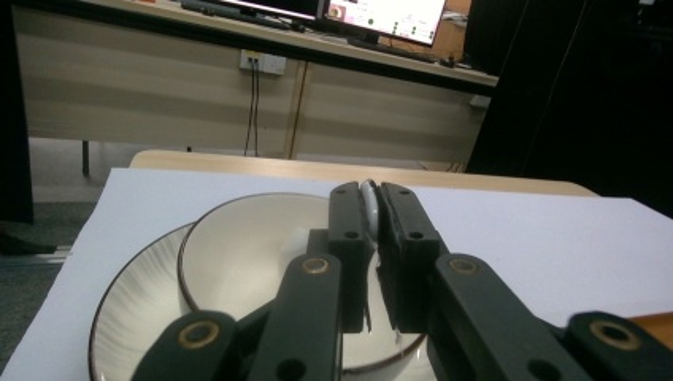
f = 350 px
Tell me the distance from the viewpoint to the surface at (245, 135). Use a full sentence.
The surface at (245, 135) lies at roughly 1.39 metres from the camera.
What is the distance between the camera and the plate at (130, 310)? Use a full sentence.
The z-distance from the camera to the plate at (130, 310) is 0.17 metres.
What depth does the camera see the surface at (96, 202) at? Use a full sentence.
Seen from the camera, the surface at (96, 202) lies at a depth of 1.30 metres.
Depth comparison between the surface at (259, 62) and the bowl at (238, 254): which is farther? Use a full sentence.
Comparing the surface at (259, 62) with the bowl at (238, 254), the object at greater depth is the surface at (259, 62).
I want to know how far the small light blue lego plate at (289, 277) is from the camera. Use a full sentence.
This photo doesn't show any small light blue lego plate.
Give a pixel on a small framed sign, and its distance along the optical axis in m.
This image doesn't seem to have a small framed sign in it.
